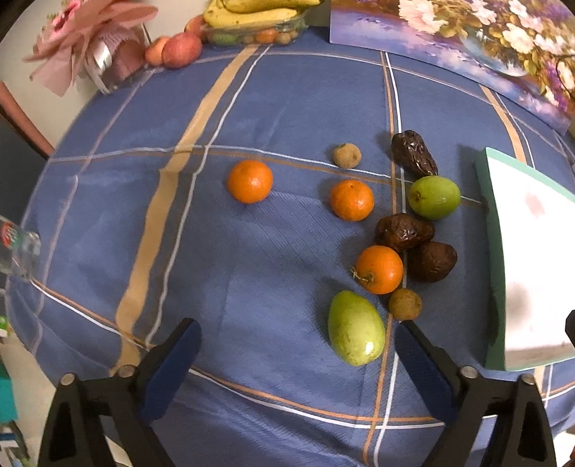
relative depth the blue checked tablecloth at 233,272 wrt the oval green fruit at 356,328 = 2 inches
the surface at 126,88 distance from viewpoint = 14 inches
viewer distance to the surface at 496,239 = 6 inches
the surface at 295,238 depth from viewpoint = 8 inches
farther one between the surface at 361,327 and the surface at 204,345 = The surface at 204,345
the surface at 201,410 z distance from camera = 6 inches
camera range to the surface at 336,370 = 6 inches
